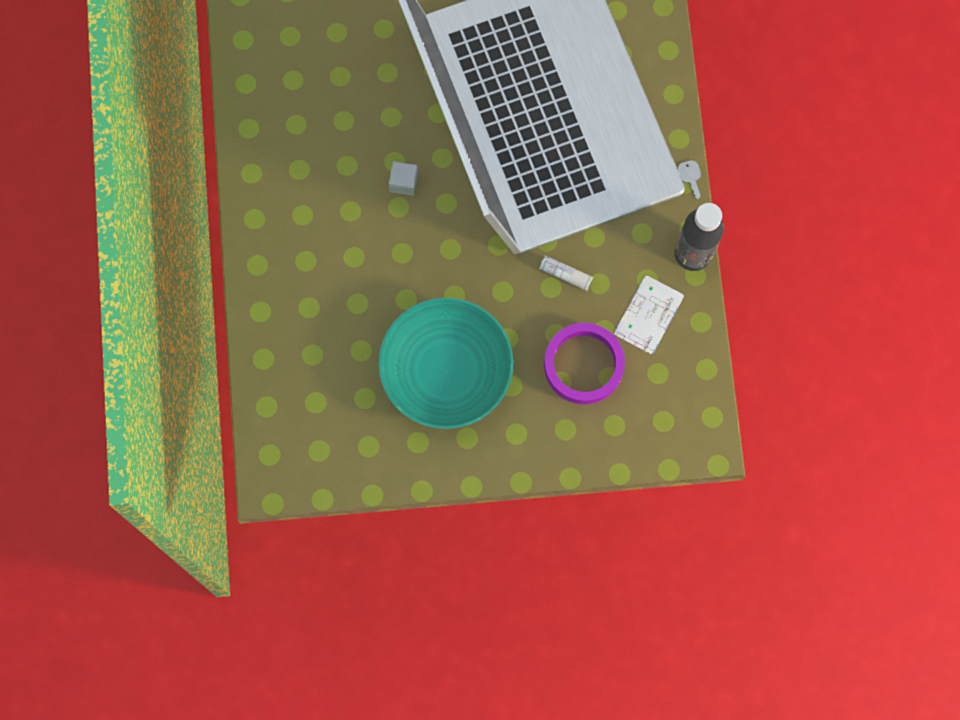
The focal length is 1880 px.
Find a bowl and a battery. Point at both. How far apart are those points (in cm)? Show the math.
Bowl: pixel (446, 363), depth ~ 229.5 cm
Battery: pixel (566, 273), depth ~ 230.8 cm
Offset across the image ~ 18.4 cm
Depth offset = 230.8 - 229.5 = 1.3 cm
Distance = sqrt(offset across the image**2 + depth offset**2) = sqrt(18.4**2 + 1.3**2) = 18.4 cm
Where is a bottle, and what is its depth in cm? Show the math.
Position in the image: (699, 237)
Opposite edges: (682, 229), (718, 244)
Size in the image = sqrt((718 - 682)**2 + (244 - 229)**2) = 39 px
Actual size ~ 4.6 cm
Depth = focal length * actual size / size in the image = 1880 * 4.6 / 39 = 221.7 cm
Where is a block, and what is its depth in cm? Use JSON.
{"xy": [403, 178], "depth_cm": 232.1}
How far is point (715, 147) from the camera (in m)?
3.076
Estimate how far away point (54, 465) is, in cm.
294.4
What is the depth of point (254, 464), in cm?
226.8
